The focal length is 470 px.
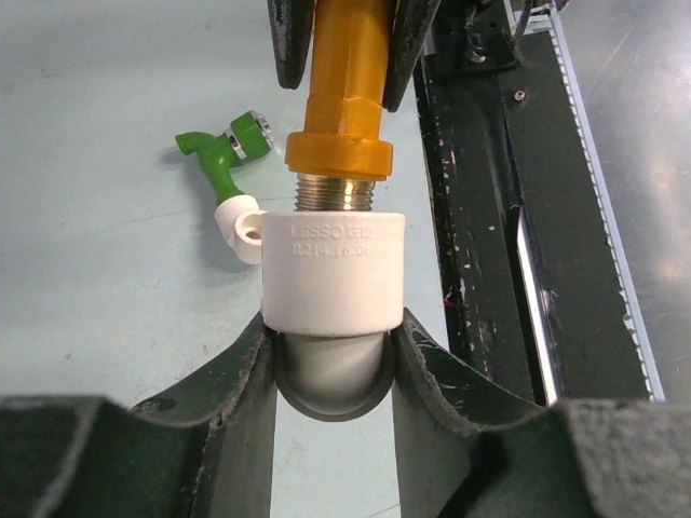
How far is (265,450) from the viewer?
101mm

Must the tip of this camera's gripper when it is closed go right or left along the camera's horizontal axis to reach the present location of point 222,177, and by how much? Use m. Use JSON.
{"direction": "left", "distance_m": 0.104}

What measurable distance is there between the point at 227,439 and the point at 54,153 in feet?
1.666

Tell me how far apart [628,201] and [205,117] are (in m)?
0.389

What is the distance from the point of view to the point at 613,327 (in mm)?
341

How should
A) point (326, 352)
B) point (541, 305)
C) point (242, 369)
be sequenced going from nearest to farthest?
point (242, 369) < point (326, 352) < point (541, 305)

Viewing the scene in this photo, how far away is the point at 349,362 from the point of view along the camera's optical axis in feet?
0.375

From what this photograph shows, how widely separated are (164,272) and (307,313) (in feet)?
1.094

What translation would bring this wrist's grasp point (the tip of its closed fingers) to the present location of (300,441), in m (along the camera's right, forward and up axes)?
(-0.032, 0.199, -0.120)

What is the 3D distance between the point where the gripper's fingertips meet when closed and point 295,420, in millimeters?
233

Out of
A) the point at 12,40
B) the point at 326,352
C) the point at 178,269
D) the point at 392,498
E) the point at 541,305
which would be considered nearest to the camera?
the point at 326,352

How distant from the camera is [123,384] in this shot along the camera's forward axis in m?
0.381

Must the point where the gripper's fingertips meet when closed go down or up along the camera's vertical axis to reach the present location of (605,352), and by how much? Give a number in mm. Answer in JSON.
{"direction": "down", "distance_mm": 50}

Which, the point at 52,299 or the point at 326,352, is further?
the point at 52,299

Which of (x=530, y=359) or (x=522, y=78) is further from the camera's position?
(x=522, y=78)

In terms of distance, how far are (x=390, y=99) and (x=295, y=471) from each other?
0.298m

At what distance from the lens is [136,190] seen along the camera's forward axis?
44.2 centimetres

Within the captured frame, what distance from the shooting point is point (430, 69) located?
43.6 centimetres

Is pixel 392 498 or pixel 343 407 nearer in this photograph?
pixel 343 407

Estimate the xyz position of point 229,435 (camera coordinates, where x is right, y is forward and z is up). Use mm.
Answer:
(-17, 69, -26)

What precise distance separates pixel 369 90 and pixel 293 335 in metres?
0.063

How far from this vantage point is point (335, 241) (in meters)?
0.111

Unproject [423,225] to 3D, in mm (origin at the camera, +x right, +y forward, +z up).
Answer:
(66, 392, 29)

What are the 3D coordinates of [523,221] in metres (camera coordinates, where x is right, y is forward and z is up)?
(0.145, 0.377, 0.030)

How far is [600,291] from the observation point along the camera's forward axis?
1.150ft

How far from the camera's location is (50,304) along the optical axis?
41.4 cm

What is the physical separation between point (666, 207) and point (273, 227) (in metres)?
0.372
